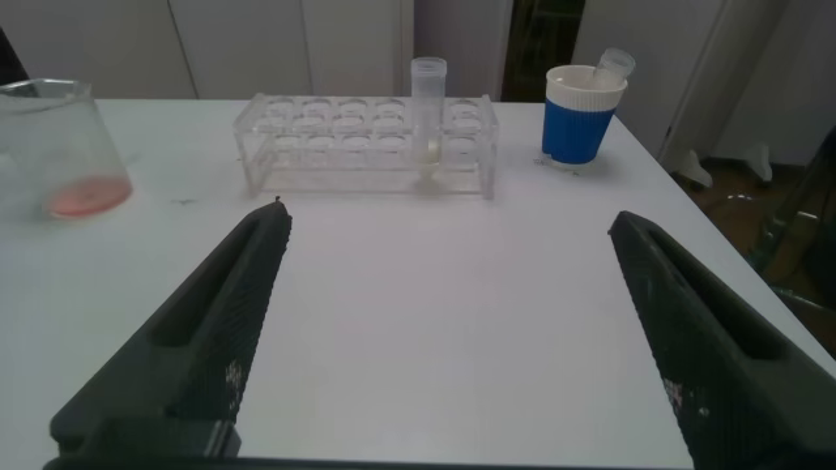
**I'm curious how wide the cup at [584, 93] is. In centimeters, please.**
roughly 6.3 cm

**How long is the cup at [584, 93] at its longest point, in centimeters?**
roughly 10.6 cm

